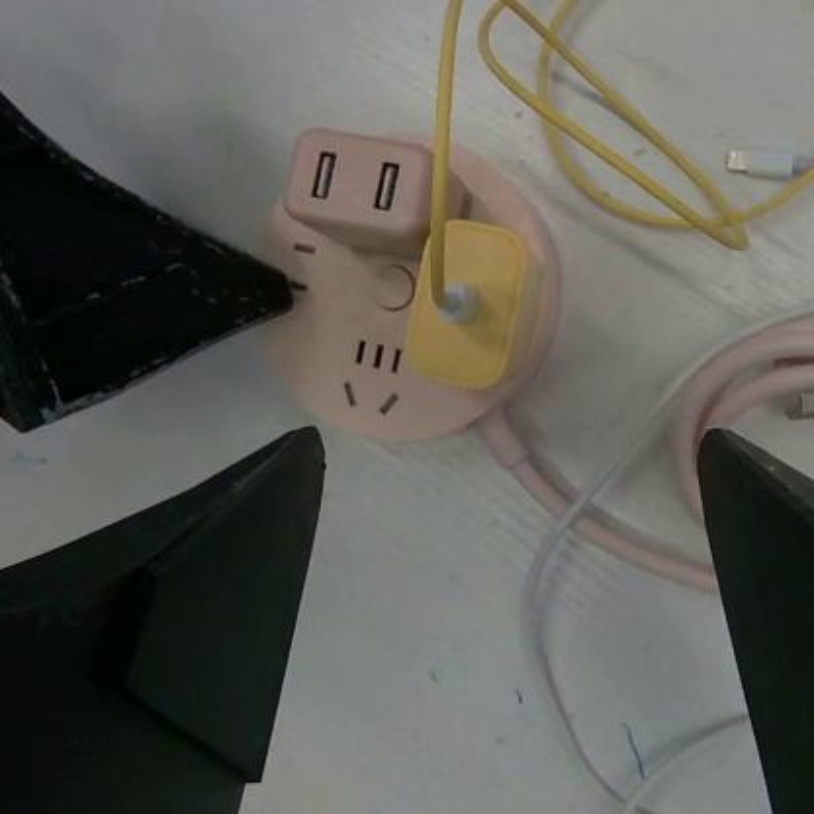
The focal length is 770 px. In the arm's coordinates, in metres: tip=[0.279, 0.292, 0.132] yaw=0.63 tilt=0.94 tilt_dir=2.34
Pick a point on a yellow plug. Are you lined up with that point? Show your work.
Yellow plug: pixel (476, 353)
Where the gripper would land if lowered straight down: (578, 425)
Gap right in the image: about -0.018 m
Gap up in the image: about 0.021 m
Image right, in the arm's axes = (cos(yaw), sin(yaw)) = (cos(0.63), sin(0.63)) = (0.808, 0.589)
Image up, in the arm's axes = (-sin(yaw), cos(yaw)) = (-0.589, 0.808)
Move = gap right * image right + gap up * image up = -0.018 * (0.808, 0.589) + 0.021 * (-0.589, 0.808) = (-0.027, 0.006) m
Target = tip + move = (0.279, 0.292) + (-0.027, 0.006) = (0.252, 0.298) m
Length of the move = sqrt((-0.027)^2 + 0.006^2) = 0.028 m
Lined up (within 0.02 m)? 0.028 >= 0.02, so no
